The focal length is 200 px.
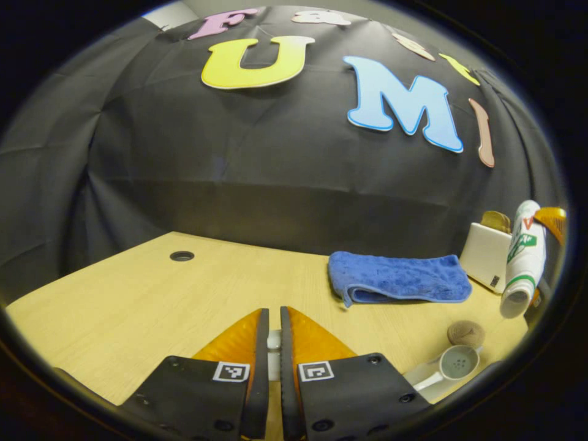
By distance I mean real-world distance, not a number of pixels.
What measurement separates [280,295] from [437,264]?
43.3cm

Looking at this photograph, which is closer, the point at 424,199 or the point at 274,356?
the point at 274,356

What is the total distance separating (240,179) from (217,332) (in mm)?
429

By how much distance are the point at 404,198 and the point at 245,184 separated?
0.438 metres

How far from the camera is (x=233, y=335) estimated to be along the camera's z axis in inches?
3.53

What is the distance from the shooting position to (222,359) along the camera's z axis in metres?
0.064

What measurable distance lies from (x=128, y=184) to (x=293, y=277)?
674mm

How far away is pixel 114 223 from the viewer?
0.505m

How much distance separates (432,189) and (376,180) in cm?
18.7

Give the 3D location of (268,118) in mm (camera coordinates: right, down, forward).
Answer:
(-61, -310, 462)

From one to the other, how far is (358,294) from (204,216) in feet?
1.578

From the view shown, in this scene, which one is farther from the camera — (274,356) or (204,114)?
(204,114)

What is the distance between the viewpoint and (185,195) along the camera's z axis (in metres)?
0.535

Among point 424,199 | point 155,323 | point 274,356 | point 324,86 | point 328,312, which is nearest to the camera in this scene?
point 274,356

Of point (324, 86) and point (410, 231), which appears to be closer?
point (324, 86)

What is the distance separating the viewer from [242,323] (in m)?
0.105

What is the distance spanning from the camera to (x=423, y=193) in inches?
18.66

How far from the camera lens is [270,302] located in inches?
11.51

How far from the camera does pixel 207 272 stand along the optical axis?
0.358 m

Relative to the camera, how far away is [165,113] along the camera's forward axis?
45.1 centimetres

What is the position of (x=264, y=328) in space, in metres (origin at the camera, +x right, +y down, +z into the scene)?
(-0.016, 0.072, 0.099)

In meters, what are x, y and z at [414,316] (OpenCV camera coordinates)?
(0.217, 0.186, 0.259)

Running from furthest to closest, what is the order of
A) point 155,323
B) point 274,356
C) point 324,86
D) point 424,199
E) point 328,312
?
point 424,199 > point 324,86 > point 328,312 > point 155,323 > point 274,356
